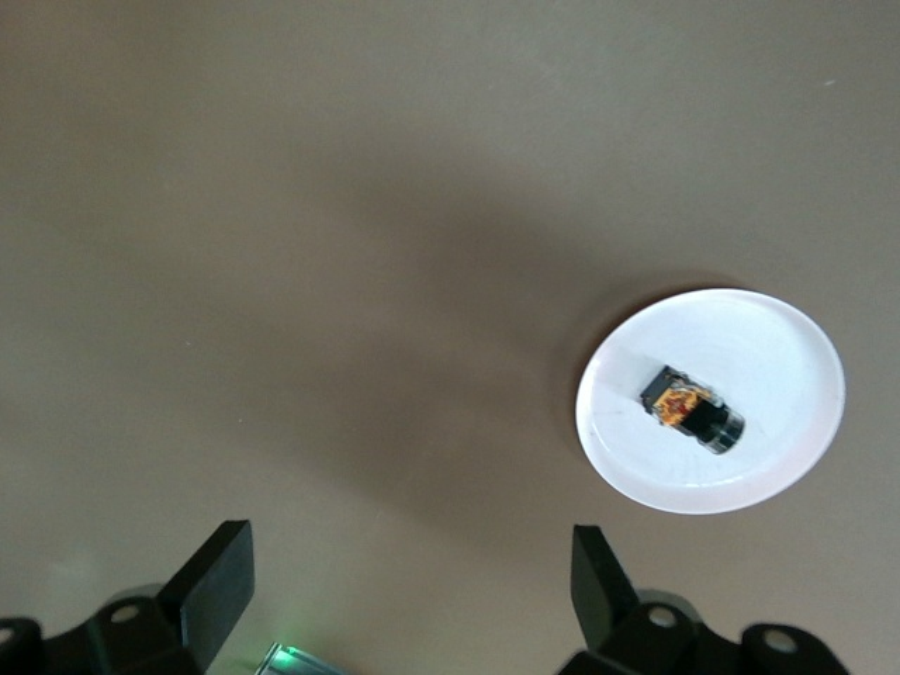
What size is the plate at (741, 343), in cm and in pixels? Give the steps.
Actual span ≈ 18.5 cm
Edge pixels: (577, 401), (844, 401)
Span in the image = 844 − 577 = 267 px
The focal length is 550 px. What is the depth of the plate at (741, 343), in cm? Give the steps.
Distance = focal length × actual span ÷ span in the image = 550 × 18.5 ÷ 267 = 38.1 cm
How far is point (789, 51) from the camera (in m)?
0.323
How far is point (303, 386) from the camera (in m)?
0.447
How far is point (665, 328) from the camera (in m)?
0.386
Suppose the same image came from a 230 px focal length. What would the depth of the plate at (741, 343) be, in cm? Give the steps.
Distance = focal length × actual span ÷ span in the image = 230 × 18.5 ÷ 267 = 15.9 cm
